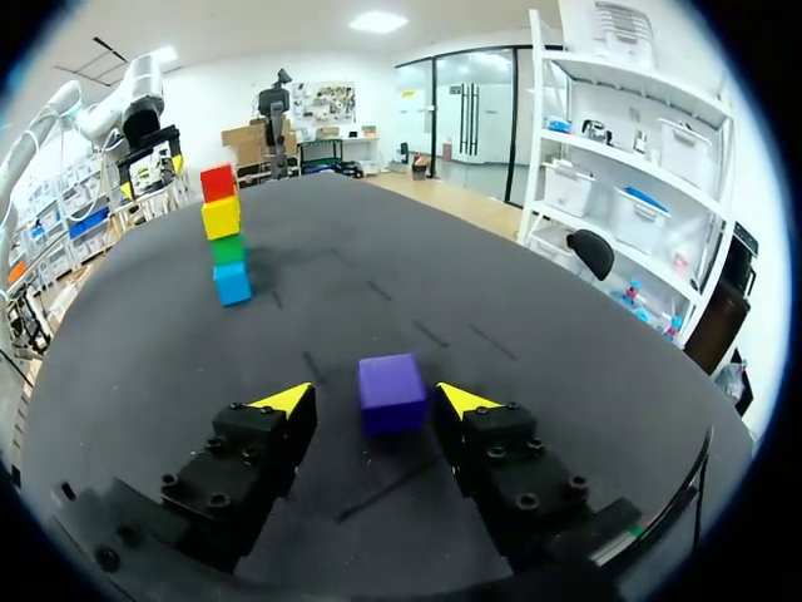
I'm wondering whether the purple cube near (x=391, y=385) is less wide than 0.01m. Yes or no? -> No
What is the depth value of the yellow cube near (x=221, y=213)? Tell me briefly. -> 0.187m from the camera.
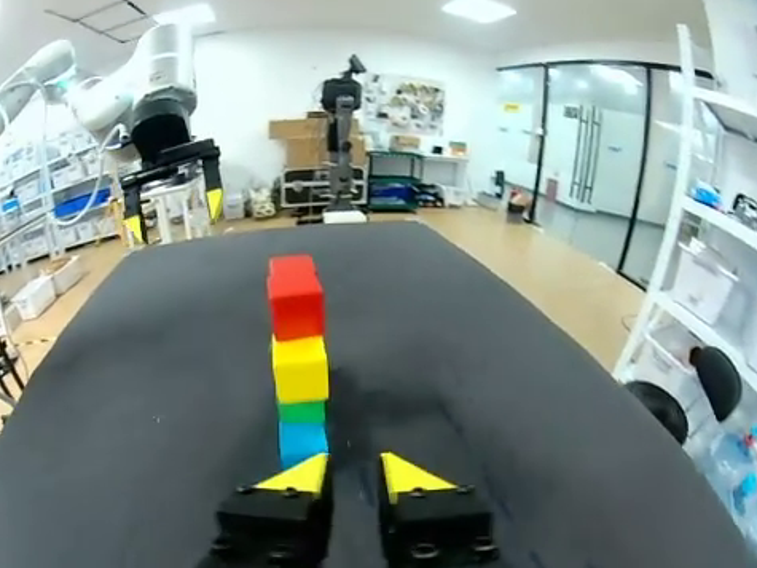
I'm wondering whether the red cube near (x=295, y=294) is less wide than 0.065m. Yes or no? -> Yes
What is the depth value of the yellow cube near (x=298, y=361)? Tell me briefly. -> 0.181m from the camera.
